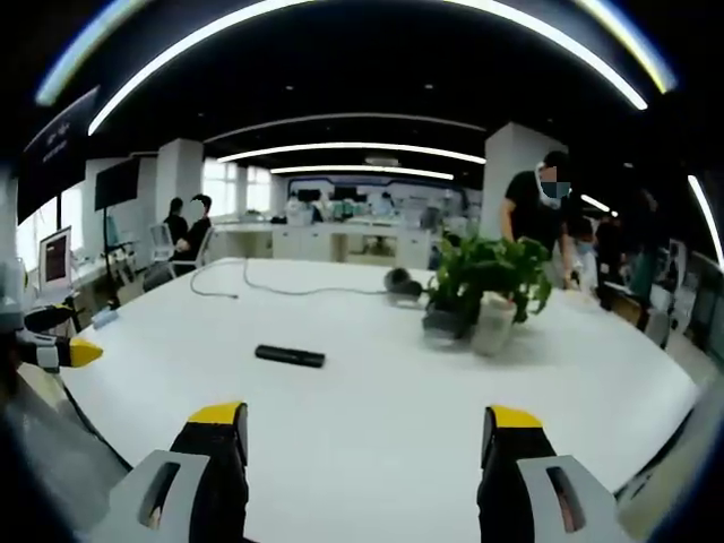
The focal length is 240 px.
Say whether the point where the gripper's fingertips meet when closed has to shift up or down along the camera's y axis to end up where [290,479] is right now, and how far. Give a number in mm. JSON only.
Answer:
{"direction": "down", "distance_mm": 176}

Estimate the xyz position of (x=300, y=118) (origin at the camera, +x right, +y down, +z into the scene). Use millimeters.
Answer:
(-1007, -2783, 3036)

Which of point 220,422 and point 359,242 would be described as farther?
point 359,242

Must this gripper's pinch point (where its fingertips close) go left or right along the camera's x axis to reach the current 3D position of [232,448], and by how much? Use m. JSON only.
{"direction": "left", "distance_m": 0.059}

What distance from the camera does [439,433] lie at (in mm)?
297

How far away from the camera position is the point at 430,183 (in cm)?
430.1

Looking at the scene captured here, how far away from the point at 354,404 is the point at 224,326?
0.410 metres

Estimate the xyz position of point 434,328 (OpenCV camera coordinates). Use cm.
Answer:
(16.8, 9.0, 53.4)

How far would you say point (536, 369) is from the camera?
42.8 cm

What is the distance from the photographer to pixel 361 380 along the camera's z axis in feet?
1.358

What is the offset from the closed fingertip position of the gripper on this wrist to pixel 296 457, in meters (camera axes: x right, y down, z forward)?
(-0.097, 0.164, 0.120)

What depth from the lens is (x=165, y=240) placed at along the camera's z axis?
2134 millimetres

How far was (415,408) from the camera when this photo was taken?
1.145 feet

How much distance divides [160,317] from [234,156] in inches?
194.90

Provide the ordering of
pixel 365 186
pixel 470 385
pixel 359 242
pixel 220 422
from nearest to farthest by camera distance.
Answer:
pixel 220 422 < pixel 470 385 < pixel 359 242 < pixel 365 186

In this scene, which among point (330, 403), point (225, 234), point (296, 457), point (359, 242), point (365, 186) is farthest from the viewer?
point (365, 186)

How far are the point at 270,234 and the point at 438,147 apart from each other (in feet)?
11.103

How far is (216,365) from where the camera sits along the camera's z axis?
40.0 centimetres

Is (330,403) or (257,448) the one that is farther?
(330,403)

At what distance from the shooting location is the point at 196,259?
1807 millimetres

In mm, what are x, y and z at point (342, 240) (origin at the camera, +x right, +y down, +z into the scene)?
(-282, -686, 3244)

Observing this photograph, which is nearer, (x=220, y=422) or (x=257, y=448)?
(x=220, y=422)

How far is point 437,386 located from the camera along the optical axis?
15.87 inches

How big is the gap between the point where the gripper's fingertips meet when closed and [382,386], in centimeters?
29.9

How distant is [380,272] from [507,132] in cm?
302.8

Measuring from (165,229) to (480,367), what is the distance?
3218mm

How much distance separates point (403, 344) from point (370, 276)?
53.2 centimetres
